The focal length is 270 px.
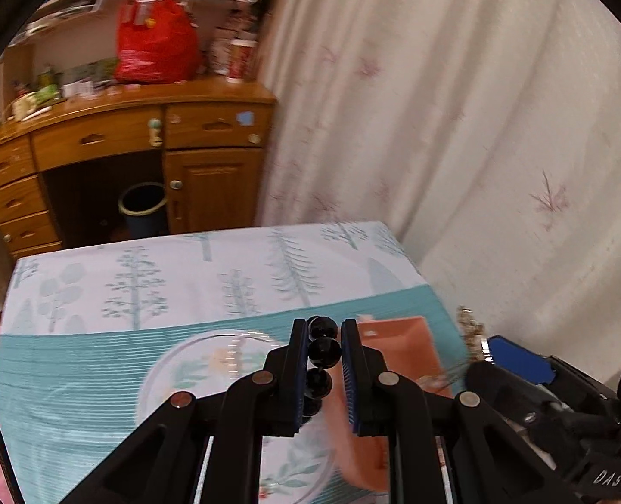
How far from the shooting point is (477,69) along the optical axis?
0.26 meters

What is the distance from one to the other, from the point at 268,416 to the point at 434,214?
45.8cm

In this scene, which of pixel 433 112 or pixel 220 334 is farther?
pixel 433 112

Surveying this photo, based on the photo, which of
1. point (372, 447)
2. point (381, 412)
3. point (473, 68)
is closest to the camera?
point (381, 412)

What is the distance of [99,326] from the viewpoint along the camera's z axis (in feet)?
0.74

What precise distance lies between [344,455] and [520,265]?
29.9 centimetres

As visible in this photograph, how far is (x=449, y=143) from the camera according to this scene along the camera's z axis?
387 mm

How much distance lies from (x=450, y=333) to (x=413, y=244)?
0.20 metres

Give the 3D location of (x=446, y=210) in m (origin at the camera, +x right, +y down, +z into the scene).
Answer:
(0.234, -0.073, 0.411)

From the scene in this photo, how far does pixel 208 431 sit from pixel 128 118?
85.2cm

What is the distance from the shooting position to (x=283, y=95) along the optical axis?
0.73m

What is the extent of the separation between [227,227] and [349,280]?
31.44 inches

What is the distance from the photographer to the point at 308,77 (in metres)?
0.60

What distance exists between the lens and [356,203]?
617mm

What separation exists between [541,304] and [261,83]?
1078mm

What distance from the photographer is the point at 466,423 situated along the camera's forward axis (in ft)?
0.17

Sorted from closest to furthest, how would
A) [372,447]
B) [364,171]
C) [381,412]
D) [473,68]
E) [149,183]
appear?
[381,412], [372,447], [473,68], [364,171], [149,183]

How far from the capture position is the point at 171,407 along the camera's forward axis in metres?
0.06

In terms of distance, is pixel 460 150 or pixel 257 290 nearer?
pixel 257 290

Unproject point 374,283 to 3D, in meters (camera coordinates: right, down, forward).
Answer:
(0.094, 0.046, 0.384)

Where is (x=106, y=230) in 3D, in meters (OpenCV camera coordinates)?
(-1.065, -0.123, 1.082)

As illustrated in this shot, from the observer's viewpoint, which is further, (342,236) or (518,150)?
(342,236)

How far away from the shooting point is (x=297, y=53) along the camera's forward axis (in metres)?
0.63
